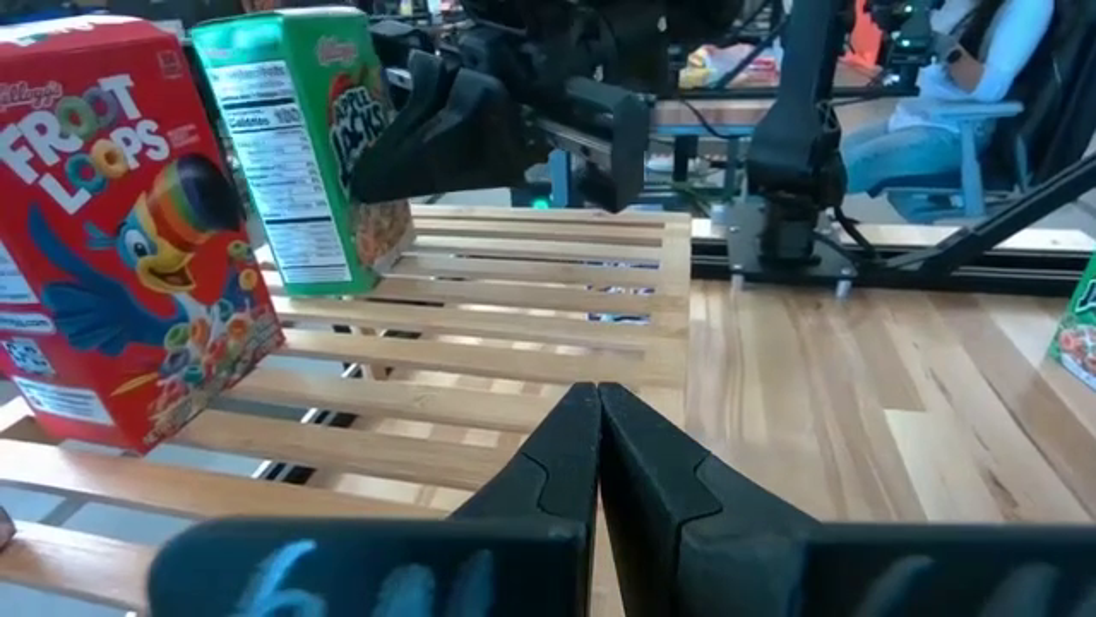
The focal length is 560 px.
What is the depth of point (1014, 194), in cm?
184.6
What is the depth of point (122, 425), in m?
0.174
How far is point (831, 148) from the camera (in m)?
0.531
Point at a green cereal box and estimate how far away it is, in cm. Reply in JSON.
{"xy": [295, 71], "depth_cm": 21.6}
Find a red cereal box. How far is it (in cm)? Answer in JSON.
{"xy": [139, 319], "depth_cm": 17.5}
